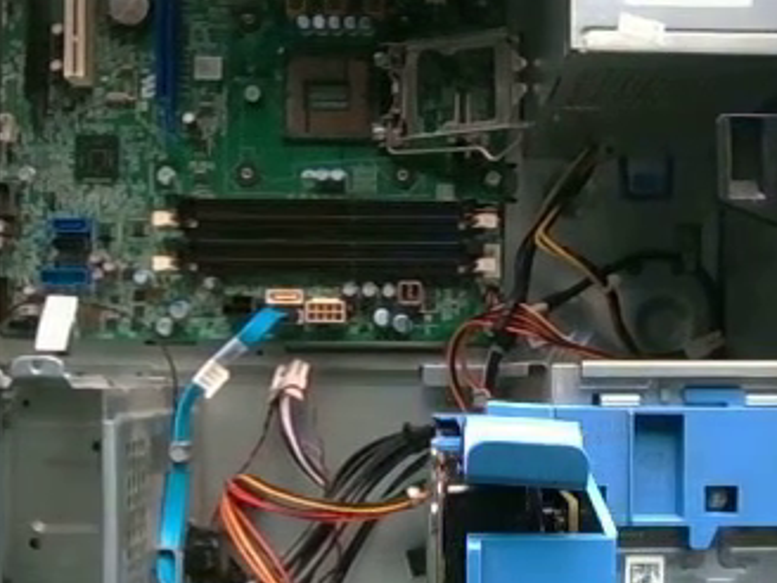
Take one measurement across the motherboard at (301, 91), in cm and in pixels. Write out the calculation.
Physical size ≈ 24.7 cm
Edges: (3, 82), (519, 99)
Size in pixels = √((519 − 3)² + (99 − 82)²) = 516 px
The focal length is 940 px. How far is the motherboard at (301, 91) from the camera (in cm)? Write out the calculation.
Distance from the camera = focal length × physical size / size in pixels = 940 × 24.7 / 516 = 45.0 cm
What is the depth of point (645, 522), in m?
0.30
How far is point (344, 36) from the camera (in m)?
0.45
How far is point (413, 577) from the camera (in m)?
0.47
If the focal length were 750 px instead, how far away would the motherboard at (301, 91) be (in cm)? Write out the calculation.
Distance from the camera = focal length × physical size / size in pixels = 750 × 24.7 / 516 = 35.9 cm
